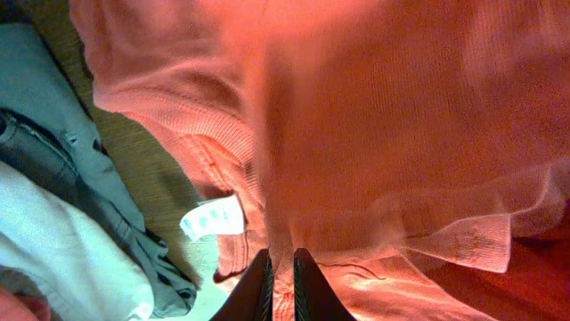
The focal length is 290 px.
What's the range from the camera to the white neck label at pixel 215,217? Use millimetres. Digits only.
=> 175
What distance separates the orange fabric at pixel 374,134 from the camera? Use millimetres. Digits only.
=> 120
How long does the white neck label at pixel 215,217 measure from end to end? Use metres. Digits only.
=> 0.039
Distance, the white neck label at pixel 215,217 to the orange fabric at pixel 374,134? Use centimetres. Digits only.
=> 10.7
